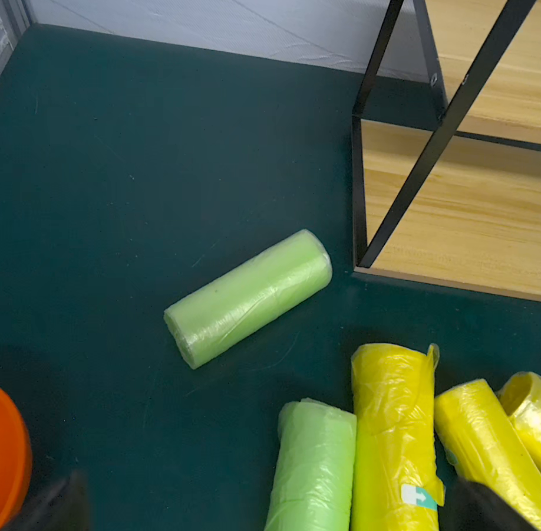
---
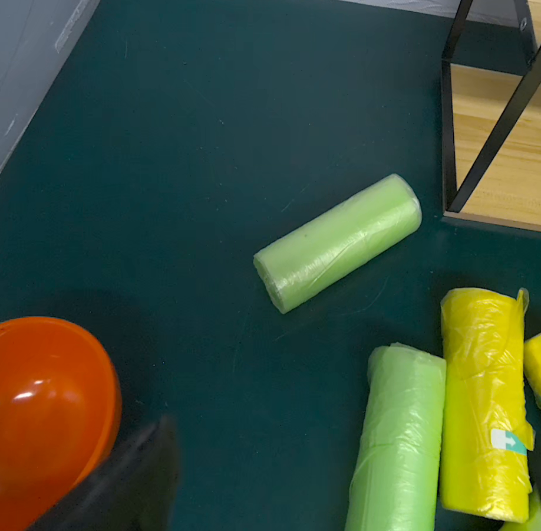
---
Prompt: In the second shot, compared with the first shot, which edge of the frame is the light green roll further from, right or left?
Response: left

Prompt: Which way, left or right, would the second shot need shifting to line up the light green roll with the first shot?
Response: left

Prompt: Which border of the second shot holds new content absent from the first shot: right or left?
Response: left

